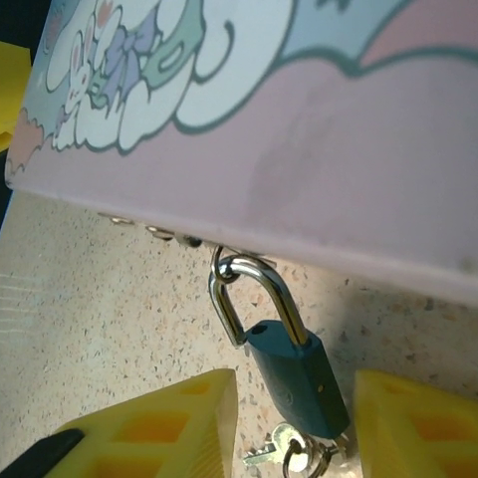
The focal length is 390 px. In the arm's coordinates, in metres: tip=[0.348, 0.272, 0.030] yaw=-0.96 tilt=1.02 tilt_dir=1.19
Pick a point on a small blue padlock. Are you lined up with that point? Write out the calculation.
Small blue padlock: at (293, 373)
Where the gripper would land if lowered straight down: (295, 387)
Offset right in the image ≈ 0.004 m
Offset up in the image ≈ 0.004 m
Image right, in the arm's axes = (cos(yaw), sin(yaw)) = (cos(-0.96), sin(-0.96)) = (0.574, -0.819)
Image up, in the arm's axes = (-sin(yaw), cos(yaw)) = (0.819, 0.574)
Move = offset right × image right + offset up × image up = 0.004 × (0.574, -0.819) + 0.004 × (0.819, 0.574) = (0.006, -0.001) m
New position = tip + move = (0.348, 0.272) + (0.006, -0.001) = (0.354, 0.271) m
Distance to move = √(0.006² + (-0.001)²) = 0.006 m
Lined up (within 0.02 m)? 0.006 < 0.02, so yes
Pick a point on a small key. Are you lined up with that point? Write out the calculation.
Small key: at (280, 450)
Where the gripper would land if lowered straight down: (295, 387)
Offset right in the image ≈ -0.023 m
Offset up in the image ≈ -0.018 m
Image right, in the arm's axes = (cos(yaw), sin(yaw)) = (cos(-0.96), sin(-0.96)) = (0.574, -0.819)
Image up, in the arm's axes = (-sin(yaw), cos(yaw)) = (0.819, 0.574)
Move = offset right × image right + offset up × image up = -0.023 × (0.574, -0.819) + (-0.018) × (0.819, 0.574) = (-0.028, 0.009) m
New position = tip + move = (0.348, 0.272) + (-0.028, 0.009) = (0.320, 0.281) m
Distance to move = √((-0.028)² + 0.009²) = 0.029 m
Lined up (within 0.02 m)? 0.029 ≥ 0.02, so no
